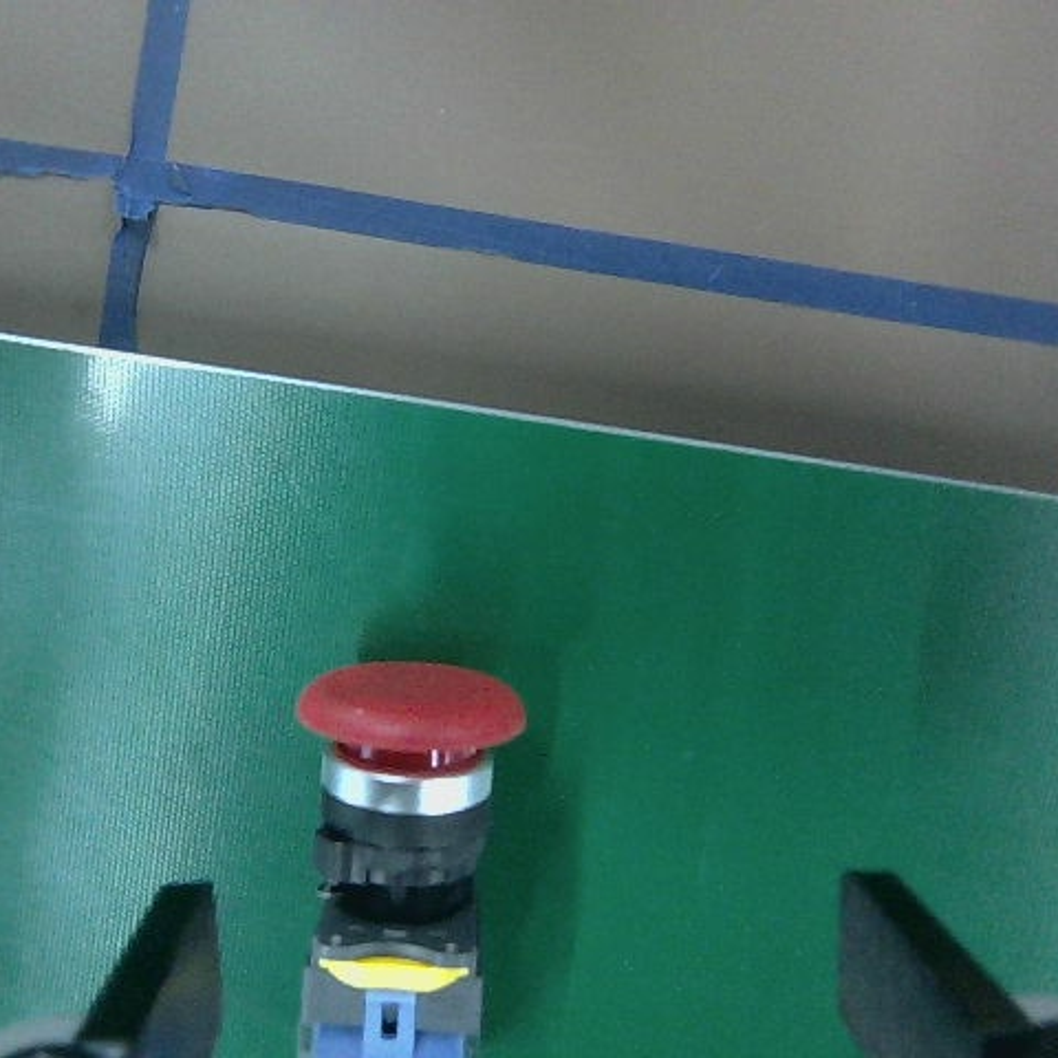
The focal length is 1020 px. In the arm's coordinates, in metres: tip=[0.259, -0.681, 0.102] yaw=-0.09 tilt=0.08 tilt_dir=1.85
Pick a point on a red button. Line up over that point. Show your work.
Red button: at (393, 706)
Where the gripper would land: (513, 821)
Error right in the picture ≈ -0.022 m
Error up in the picture ≈ 0.027 m
Picture right, in the arm's axes = (cos(yaw), sin(yaw)) = (cos(-0.09), sin(-0.09)) = (0.996, -0.090)
Picture up, in the arm's axes = (-sin(yaw), cos(yaw)) = (0.090, 0.996)
Move = error right * picture right + error up * picture up = -0.022 * (0.996, -0.090) + 0.027 * (0.090, 0.996) = (-0.019, 0.029) m
Target = tip + move = (0.259, -0.681) + (-0.019, 0.029) = (0.240, -0.652) m
Length of the move = sqrt((-0.019)^2 + 0.029^2) = 0.035 m
Lined up before moving (within 0.02 m)? 0.035 >= 0.02, so no
